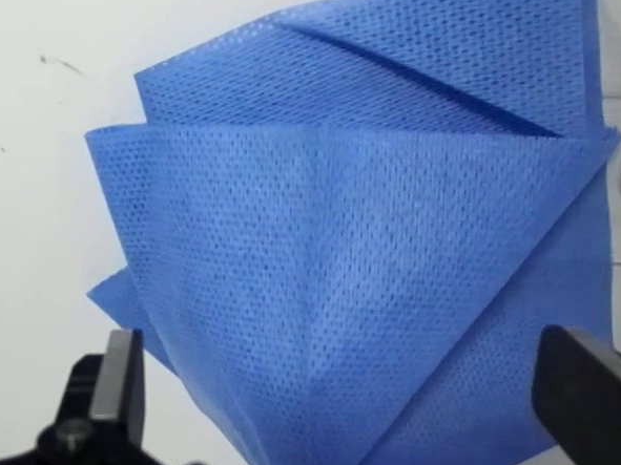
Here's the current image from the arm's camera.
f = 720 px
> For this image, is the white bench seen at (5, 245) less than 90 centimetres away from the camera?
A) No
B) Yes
B)
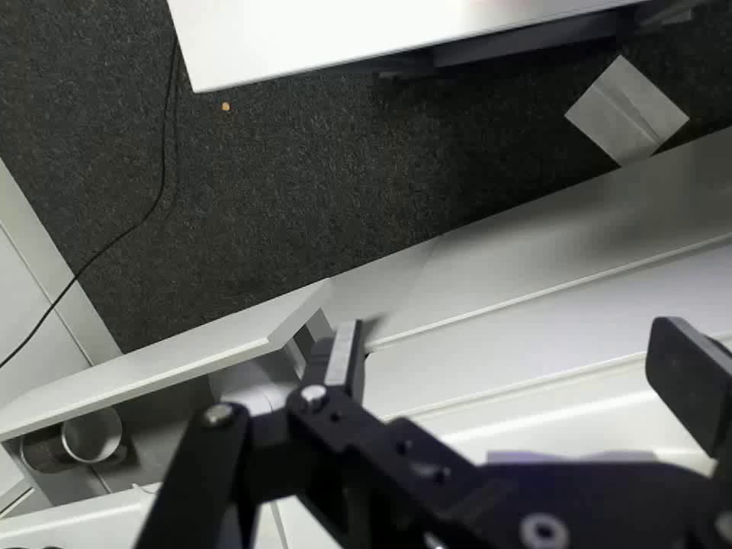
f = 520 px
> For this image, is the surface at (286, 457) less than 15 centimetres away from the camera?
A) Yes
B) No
A)
